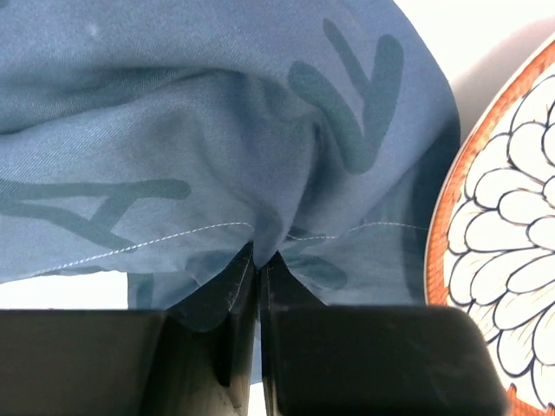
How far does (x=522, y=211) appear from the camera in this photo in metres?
0.152

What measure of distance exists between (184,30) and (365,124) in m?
0.065

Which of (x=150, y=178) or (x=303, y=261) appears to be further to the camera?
(x=303, y=261)

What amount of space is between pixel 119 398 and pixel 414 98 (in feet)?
0.410

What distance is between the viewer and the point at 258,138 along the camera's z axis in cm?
11.8

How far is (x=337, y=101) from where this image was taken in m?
0.111

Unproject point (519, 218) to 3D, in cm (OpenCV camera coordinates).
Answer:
(11.2, 0.3, 15.3)

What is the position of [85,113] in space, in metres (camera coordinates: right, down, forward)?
(-0.059, -0.031, 0.105)

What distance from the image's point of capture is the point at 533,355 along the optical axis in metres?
0.164

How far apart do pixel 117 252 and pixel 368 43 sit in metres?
0.127

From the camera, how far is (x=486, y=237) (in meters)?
0.152

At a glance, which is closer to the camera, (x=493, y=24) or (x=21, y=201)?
(x=21, y=201)

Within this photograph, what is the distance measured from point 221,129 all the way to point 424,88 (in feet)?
0.245

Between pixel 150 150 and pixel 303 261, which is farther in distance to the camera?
pixel 303 261

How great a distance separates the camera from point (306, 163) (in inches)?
4.72

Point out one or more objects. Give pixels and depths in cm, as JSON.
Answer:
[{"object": "cloth", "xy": [218, 130], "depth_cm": 11.5}, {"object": "plate", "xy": [507, 251], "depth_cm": 15.8}]

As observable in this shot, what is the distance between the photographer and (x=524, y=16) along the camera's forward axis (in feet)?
0.444

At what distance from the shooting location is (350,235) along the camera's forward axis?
0.146 meters
